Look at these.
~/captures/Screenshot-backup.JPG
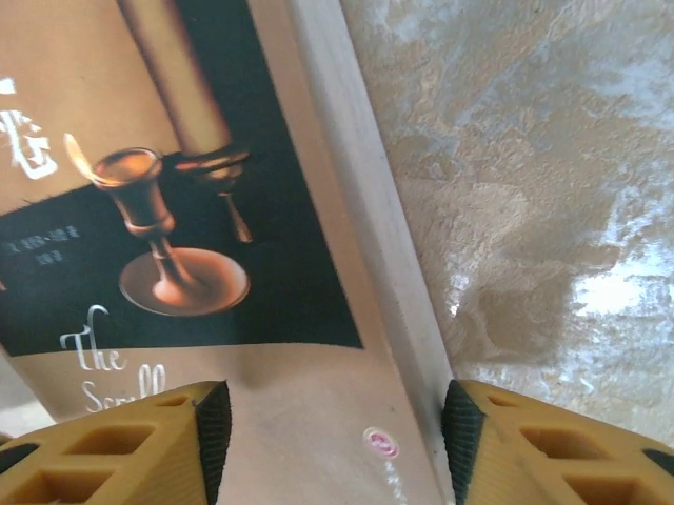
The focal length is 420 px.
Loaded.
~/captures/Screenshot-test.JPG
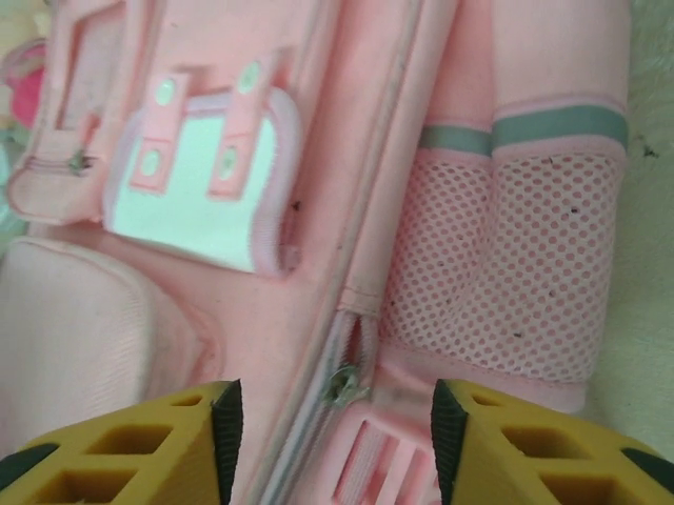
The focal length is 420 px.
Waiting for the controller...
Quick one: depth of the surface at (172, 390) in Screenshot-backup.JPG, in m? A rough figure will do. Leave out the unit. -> 0.08
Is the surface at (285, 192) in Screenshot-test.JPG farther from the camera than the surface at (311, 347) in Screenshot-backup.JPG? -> yes
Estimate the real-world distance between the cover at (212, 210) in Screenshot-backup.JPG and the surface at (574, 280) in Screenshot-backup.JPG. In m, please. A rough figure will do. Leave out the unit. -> 0.08
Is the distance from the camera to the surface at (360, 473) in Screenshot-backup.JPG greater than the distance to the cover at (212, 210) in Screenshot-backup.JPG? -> yes
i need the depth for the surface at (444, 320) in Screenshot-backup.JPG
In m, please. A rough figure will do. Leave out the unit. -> 0.10
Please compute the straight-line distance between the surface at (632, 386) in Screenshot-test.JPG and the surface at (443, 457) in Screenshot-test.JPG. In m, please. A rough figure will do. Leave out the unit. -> 0.10
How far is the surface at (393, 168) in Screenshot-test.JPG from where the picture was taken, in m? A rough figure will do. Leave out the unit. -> 0.14
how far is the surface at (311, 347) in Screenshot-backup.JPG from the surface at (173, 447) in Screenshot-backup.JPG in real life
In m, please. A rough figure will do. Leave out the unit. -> 0.04
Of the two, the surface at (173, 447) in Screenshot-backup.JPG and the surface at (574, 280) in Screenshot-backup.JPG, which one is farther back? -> surface at (574, 280) in Screenshot-backup.JPG
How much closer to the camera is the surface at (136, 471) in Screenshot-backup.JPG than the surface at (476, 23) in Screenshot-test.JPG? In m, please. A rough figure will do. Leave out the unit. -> 0.08
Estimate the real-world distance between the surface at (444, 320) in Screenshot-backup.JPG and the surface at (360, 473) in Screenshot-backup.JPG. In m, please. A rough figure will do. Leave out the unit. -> 0.06
